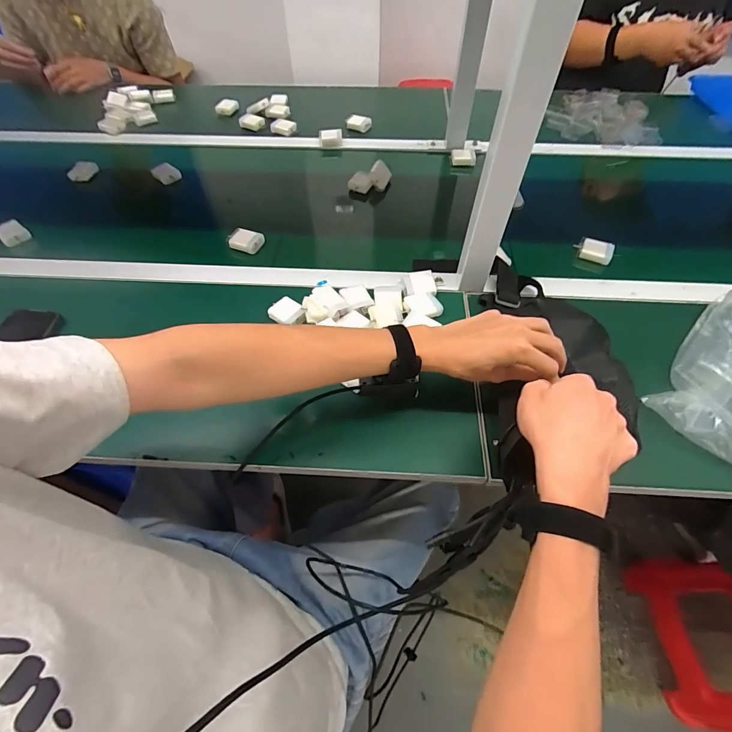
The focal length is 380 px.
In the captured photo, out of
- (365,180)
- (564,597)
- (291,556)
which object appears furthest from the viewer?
(365,180)

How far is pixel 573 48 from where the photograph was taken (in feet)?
3.31

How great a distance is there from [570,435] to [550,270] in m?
0.49

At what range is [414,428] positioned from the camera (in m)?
0.48

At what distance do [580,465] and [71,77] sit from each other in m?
1.52

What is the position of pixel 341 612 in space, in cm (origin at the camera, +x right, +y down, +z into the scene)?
(-3.5, 35.2, 54.4)

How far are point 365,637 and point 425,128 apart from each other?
123.9 cm

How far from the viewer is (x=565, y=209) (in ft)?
5.15

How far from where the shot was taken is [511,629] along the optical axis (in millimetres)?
263

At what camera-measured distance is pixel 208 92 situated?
1.04 meters

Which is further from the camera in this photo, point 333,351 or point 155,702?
point 333,351

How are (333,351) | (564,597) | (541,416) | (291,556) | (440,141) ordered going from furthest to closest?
(440,141)
(291,556)
(333,351)
(541,416)
(564,597)

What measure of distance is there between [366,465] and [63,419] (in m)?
0.29

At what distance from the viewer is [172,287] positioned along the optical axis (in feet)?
2.06

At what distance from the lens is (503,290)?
57.7 centimetres

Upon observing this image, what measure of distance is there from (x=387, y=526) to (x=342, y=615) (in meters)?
0.14

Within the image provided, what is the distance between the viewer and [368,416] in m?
0.50

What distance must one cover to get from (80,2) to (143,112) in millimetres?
476

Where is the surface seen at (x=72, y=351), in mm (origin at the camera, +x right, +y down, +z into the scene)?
(-219, -11, 284)

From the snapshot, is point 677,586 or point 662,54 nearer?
point 677,586

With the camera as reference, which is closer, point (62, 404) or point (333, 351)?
point (62, 404)

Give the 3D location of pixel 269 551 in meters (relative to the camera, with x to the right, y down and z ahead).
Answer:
(-0.149, 0.286, 0.589)

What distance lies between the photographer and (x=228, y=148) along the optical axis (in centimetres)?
89.8
